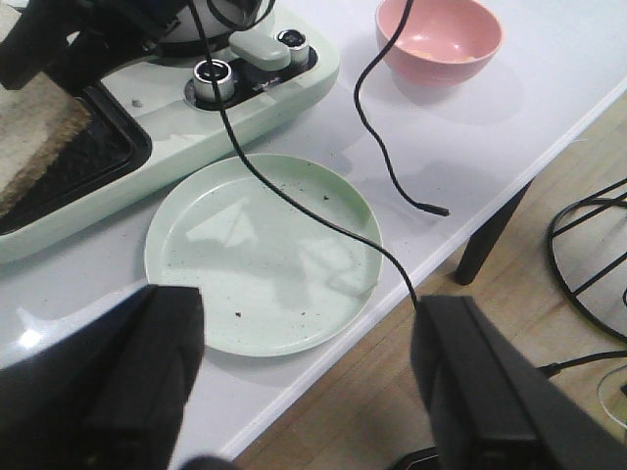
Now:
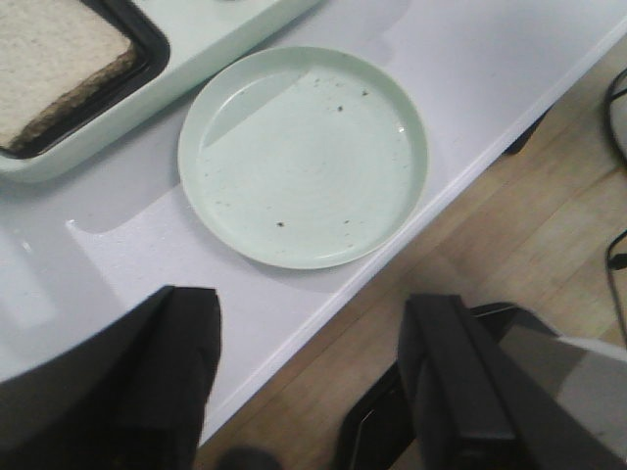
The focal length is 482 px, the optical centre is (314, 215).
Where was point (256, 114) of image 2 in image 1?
[223, 211]
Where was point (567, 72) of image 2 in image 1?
[501, 193]
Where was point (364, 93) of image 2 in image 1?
[325, 198]
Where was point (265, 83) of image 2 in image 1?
[234, 186]
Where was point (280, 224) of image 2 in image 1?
[238, 314]
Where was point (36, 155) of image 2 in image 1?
[3, 234]
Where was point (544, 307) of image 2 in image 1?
hidden
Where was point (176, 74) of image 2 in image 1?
[153, 170]
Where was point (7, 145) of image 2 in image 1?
out of view
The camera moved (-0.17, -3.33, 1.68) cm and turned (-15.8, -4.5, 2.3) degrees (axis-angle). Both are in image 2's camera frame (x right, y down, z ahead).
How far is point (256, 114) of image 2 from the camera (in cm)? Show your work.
Match in image 1: (223, 211)
Lens distortion: small
Corrected for the turn = (223, 211) rotated by (15.8, 4.5, -2.3) degrees = (256, 78)
Shift in y = 78 - 114 = -36 px
Pixels from centre = 78 - 215 = -137 px
Depth = (focal length * move down - pixels from centre * move ahead) / shift = (482 * (-3.33) - (-137) * 1.68) / (-36) = (-1605.06 - (-230.16)) / (-36) = -1374.9 / (-36) = 38.2 cm
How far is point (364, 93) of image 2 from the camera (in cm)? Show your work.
Match in image 1: (325, 198)
Lens distortion: small
Corrected for the turn = (325, 198) rotated by (15.8, 4.5, -2.3) degrees = (361, 58)
Shift in y = 58 - 93 = -35 px
Pixels from centre = 58 - 215 = -157 px
Depth = (focal length * move down - pixels from centre * move ahead) / shift = (482 * (-3.33) - (-157) * 1.68) / (-35) = (-1605.06 - (-263.76)) / (-35) = -1341.3 / (-35) = 38.3 cm
